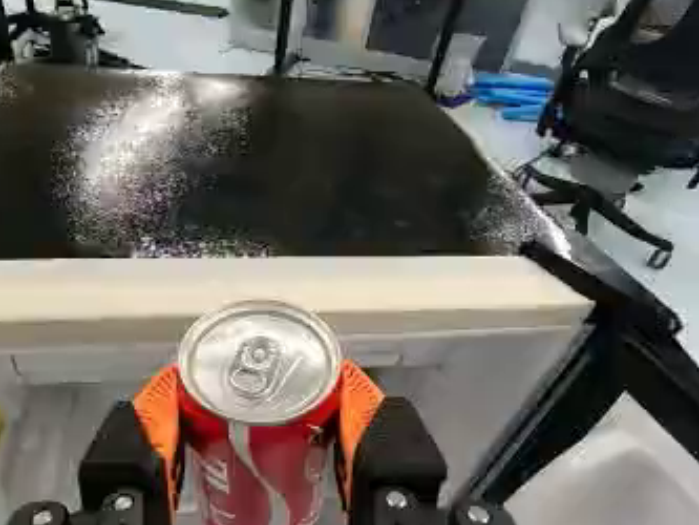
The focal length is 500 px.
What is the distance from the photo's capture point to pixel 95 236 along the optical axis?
11.52 inches

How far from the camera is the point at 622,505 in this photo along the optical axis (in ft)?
1.054

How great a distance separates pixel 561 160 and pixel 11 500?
9.114ft

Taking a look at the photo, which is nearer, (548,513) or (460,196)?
(548,513)

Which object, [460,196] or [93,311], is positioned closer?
[93,311]

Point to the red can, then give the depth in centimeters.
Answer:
(259, 475), 17.3 centimeters

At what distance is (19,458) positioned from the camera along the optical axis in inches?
14.60

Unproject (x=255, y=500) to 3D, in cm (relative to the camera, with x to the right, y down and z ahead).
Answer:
(-3.6, 9.2, 18.4)

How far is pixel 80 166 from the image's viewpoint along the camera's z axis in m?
0.352

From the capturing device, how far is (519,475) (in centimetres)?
42.4

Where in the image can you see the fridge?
[17, 297]

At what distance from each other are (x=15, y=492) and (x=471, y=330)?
0.376 meters

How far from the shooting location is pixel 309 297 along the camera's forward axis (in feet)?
0.953

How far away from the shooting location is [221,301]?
0.887 feet

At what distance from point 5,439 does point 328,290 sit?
0.937 feet

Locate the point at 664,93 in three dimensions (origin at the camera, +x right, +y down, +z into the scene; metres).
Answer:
(0.963, -0.521, 1.805)

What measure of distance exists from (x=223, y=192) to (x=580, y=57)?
1858 mm

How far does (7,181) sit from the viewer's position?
319mm

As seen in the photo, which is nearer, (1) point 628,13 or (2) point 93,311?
(2) point 93,311
